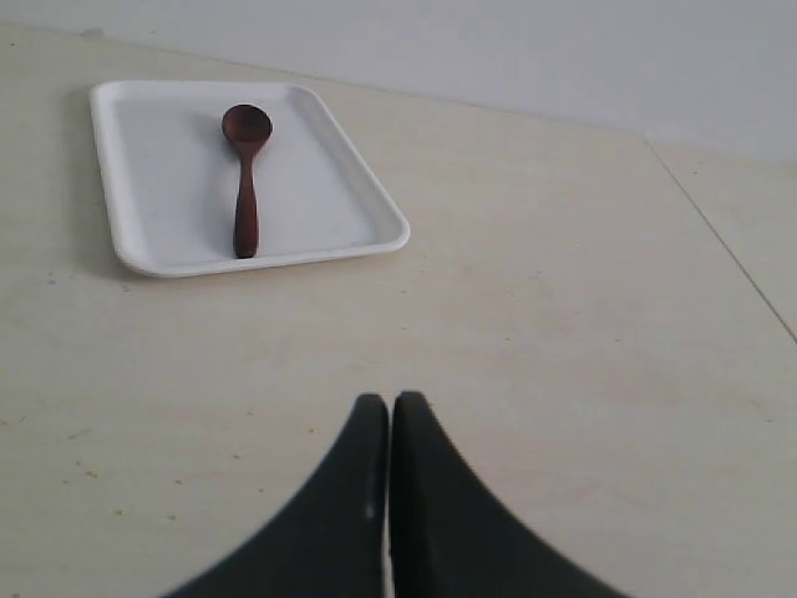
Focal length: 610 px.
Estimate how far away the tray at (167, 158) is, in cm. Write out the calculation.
True size ≈ 19.8 cm
Edge pixels: (104, 183), (360, 155)
Size in the image = √((360 − 104)² + (183 − 155)²) = 258 px
Depth = focal length × true size ÷ size in the image = 610 × 19.8 ÷ 258 = 46.8 cm
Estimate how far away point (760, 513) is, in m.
0.328
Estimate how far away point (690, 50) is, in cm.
64.5
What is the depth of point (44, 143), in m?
0.456
